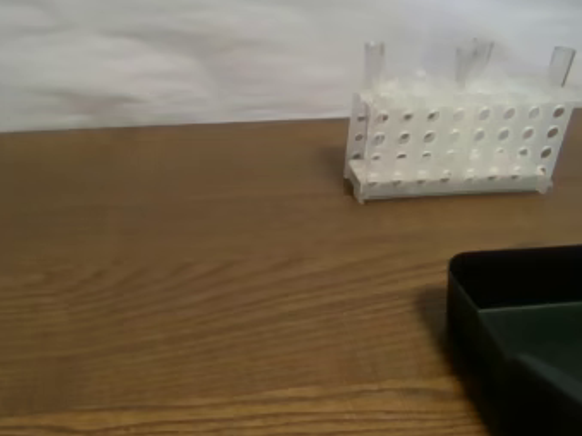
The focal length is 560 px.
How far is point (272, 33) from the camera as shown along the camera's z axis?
591 mm

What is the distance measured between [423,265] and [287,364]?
14.6 centimetres

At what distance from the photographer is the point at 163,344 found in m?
0.343

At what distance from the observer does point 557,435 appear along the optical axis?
0.284ft

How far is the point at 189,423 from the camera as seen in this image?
0.975ft

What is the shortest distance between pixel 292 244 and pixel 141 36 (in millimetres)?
292

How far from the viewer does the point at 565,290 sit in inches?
15.43

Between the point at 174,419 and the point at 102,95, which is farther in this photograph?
the point at 102,95

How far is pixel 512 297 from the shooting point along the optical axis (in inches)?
15.16

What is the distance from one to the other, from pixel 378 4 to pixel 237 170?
242mm

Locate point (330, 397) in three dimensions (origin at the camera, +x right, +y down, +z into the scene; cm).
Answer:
(2.1, 9.9, 31.9)

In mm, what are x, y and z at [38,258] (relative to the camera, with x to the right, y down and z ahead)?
(-191, 31, 403)

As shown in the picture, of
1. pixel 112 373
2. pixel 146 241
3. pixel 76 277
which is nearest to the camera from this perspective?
pixel 112 373

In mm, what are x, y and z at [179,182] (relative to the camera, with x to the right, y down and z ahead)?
(-105, -33, 511)

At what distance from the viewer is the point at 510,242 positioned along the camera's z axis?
46.3cm

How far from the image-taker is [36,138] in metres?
0.573

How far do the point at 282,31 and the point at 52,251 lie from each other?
0.339 m

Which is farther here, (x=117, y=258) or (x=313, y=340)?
(x=117, y=258)

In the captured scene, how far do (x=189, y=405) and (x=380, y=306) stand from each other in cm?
14.7

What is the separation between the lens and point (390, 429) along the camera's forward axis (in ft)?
1.002

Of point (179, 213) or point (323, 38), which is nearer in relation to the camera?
point (179, 213)

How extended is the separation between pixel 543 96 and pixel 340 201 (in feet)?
0.631

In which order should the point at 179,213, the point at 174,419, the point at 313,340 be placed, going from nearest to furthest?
the point at 174,419, the point at 313,340, the point at 179,213
